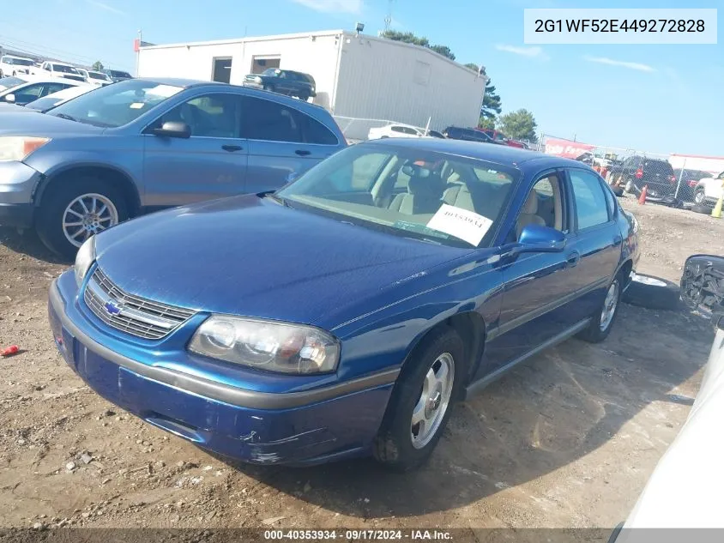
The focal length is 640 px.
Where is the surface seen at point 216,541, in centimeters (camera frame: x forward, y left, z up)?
(248, 57, -105)

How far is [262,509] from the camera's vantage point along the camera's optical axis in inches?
106

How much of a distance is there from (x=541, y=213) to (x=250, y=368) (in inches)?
97.5

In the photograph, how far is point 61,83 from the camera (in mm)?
14512

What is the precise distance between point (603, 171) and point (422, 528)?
72.3ft

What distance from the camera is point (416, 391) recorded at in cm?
285

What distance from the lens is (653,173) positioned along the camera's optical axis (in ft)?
67.9

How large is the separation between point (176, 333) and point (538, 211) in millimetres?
2536

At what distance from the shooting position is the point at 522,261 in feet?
12.1

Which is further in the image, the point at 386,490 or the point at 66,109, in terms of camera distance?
the point at 66,109

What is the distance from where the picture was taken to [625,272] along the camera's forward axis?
5.97m

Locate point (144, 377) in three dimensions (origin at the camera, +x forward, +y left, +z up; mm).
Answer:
(2516, 858, -420)

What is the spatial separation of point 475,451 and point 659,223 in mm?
12171

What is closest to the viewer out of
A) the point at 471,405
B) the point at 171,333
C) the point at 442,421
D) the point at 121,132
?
the point at 171,333

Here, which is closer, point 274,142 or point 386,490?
point 386,490

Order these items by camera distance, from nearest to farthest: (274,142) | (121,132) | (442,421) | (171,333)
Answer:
(171,333), (442,421), (121,132), (274,142)

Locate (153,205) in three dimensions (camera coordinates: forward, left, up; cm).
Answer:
(601, 196, 62)

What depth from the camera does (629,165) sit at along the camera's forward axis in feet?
71.5

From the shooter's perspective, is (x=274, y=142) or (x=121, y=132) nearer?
(x=121, y=132)

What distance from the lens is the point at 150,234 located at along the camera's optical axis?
10.5ft

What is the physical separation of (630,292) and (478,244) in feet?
15.2

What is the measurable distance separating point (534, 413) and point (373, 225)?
5.47ft

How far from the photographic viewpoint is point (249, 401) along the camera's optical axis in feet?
7.76
